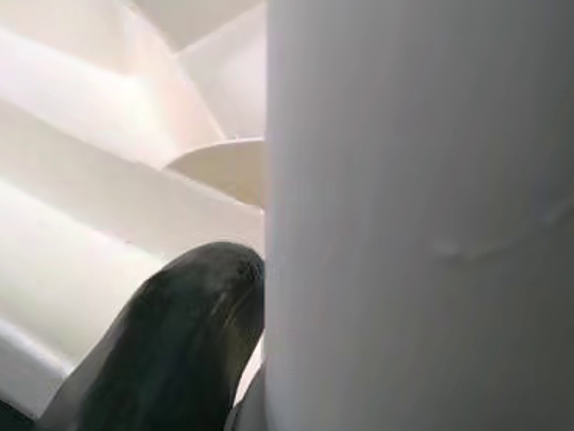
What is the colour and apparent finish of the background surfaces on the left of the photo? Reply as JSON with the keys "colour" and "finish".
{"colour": "white to cream", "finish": "smooth"}
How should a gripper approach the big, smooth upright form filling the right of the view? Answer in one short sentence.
It should move slowly and back away first, since the form is very close and blocks much of the view.
Relative to the camera, is point x=245, y=298 farther off than the spot at x=522, y=175? True or false?
True
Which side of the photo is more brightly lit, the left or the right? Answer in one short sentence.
The left side is more brightly lit, while the right side is in shade.
